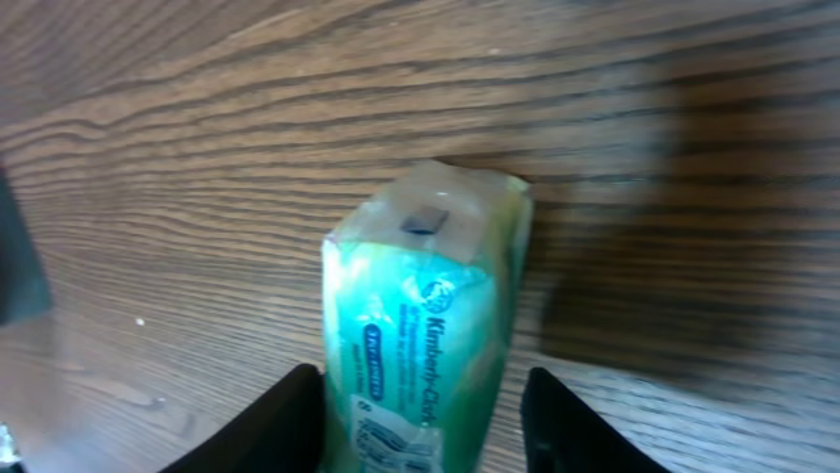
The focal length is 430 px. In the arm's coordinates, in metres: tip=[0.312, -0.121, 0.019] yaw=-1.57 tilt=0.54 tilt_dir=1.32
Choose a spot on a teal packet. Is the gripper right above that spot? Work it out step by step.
Teal packet: pixel (424, 251)
Spot straight below the gripper: (417, 388)
Gap right in the picture ≈ 0.010 m
Gap up in the picture ≈ 0.039 m
Picture right, in the arm's axes = (cos(yaw), sin(yaw)) = (cos(-1.57), sin(-1.57)) = (0.001, -1.000)
Picture up, in the arm's axes = (-sin(yaw), cos(yaw)) = (1.000, 0.001)
Move = gap right · picture right + gap up · picture up = 0.010 · (0.001, -1.000) + 0.039 · (1.000, 0.001) = (0.039, -0.010) m
Goal = tip + move = (0.312, -0.121) + (0.039, -0.010) = (0.351, -0.131) m
Length of the move = √(0.039² + (-0.010)²) = 0.040 m
Lined up (within 0.02 m)? 0.040 ≥ 0.02, so no
